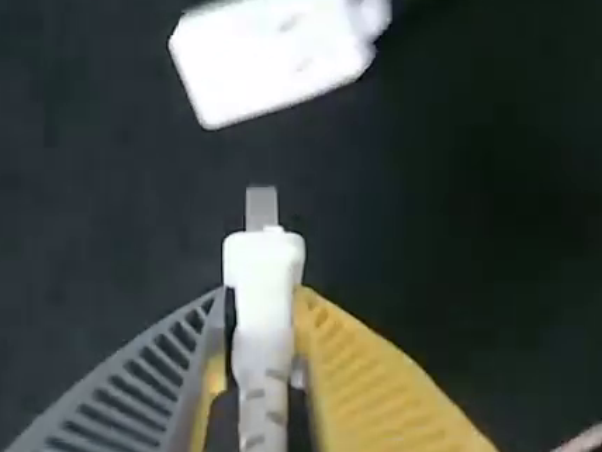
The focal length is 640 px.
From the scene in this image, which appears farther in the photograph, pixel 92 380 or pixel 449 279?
pixel 449 279

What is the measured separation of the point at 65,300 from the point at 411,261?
12.1 centimetres

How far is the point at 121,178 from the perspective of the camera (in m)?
0.209

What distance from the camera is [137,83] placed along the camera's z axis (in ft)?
0.655

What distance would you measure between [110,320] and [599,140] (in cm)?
17.4

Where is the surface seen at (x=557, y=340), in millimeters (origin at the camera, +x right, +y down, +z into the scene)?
(90, 40, 230)

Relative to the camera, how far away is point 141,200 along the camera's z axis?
212 mm

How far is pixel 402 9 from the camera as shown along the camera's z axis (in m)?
0.193

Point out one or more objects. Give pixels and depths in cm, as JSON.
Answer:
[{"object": "outlet socket", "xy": [273, 49], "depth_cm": 17.8}, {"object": "two-prong plug", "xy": [260, 262], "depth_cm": 12.5}]

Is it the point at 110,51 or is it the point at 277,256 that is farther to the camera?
the point at 110,51

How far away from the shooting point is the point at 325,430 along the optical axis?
0.094 m

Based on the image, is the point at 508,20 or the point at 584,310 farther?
the point at 584,310

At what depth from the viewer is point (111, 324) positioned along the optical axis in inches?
8.94

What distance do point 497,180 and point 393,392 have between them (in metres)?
0.127

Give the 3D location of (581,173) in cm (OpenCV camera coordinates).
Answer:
(9.0, -1.7, 21.0)

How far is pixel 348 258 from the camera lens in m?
0.219

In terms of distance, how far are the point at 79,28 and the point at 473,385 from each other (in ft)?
0.594

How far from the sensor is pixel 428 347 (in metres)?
0.231
